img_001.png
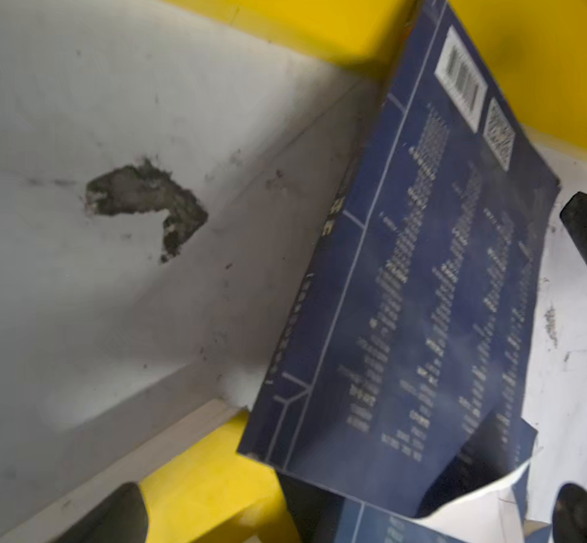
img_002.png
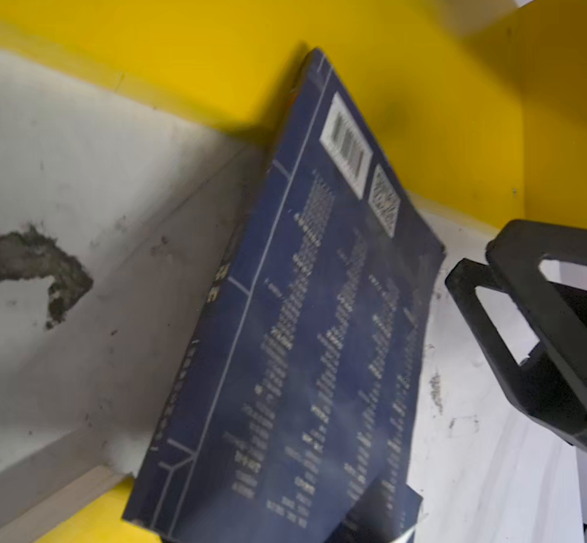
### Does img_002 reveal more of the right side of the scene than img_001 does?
yes

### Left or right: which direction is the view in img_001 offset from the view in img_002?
left

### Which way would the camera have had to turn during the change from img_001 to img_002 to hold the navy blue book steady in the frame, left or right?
left

